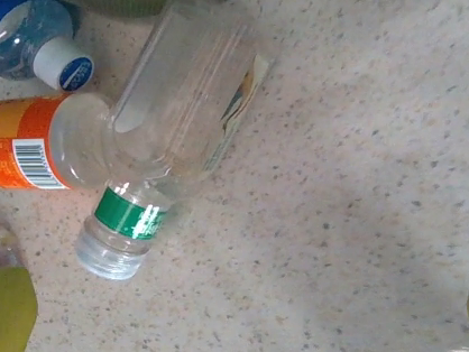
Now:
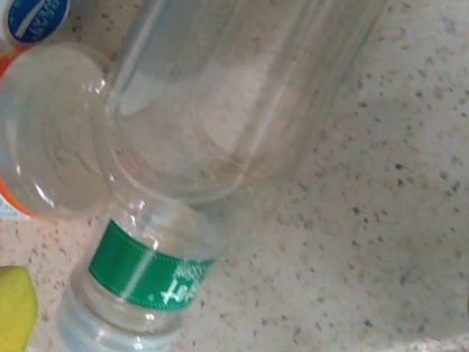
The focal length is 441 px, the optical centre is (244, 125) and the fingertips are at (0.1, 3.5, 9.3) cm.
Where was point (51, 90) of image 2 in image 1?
[80, 117]
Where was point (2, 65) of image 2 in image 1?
[56, 103]
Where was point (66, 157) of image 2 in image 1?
[87, 154]
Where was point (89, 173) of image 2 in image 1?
[98, 162]
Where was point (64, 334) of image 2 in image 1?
[81, 253]
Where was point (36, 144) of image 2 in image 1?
[72, 146]
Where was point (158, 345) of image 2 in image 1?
[133, 260]
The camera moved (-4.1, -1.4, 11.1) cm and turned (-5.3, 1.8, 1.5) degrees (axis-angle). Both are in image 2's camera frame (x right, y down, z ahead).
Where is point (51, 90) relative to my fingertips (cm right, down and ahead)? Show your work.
Same point in image 1: (80, 117)
Lens distortion: small, but the point shifts too little to triangulate reliably
Depth by eye ≈ 13.3 cm
Right of the camera = (x - centre x) × depth / focal length = (51 - 244) × 13.3 / 441 = -5.8 cm
Down from the camera = (y - centre y) × depth / focal length = (90 - 125) × 13.3 / 441 = -1.1 cm
From the fingertips = (right, down, depth) - fingertips = (-5.8, -1.1, 13.3) - (0.1, 3.5, 9.3) = (-5.9, -4.6, 4.0) cm
Is that point where the fingertips would close? no
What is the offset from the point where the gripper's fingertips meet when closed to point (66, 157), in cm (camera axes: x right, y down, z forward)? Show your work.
Same point in image 1: (87, 154)
Lens distortion: small
Corrected for the turn = (87, 154) rotated by (5.3, -1.8, -1.5) degrees = (72, 118)
Parallax in y = 118 - 157 = -39 px
Pixels from centre = 118 - 125 = -7 px
Depth = (focal length × move down - pixels from centre × move ahead) / parallax = (441 × (-1.4) - (-7) × 11.1) / (-39) = (-617.4 - (-77.7)) / (-39) = -539.7 / (-39) = 13.8 cm
Right of the camera = (x - centre x) × depth / focal length = (66 - 244) × 13.8 / 441 = -5.6 cm
Down from the camera = (y - centre y) × depth / focal length = (157 - 125) × 13.8 / 441 = 1.0 cm
From the fingertips = (right, down, depth) - fingertips = (-5.6, 1.0, 13.8) - (0.1, 3.5, 9.3) = (-5.7, -2.5, 4.5) cm
Is that point where the fingertips would close? no
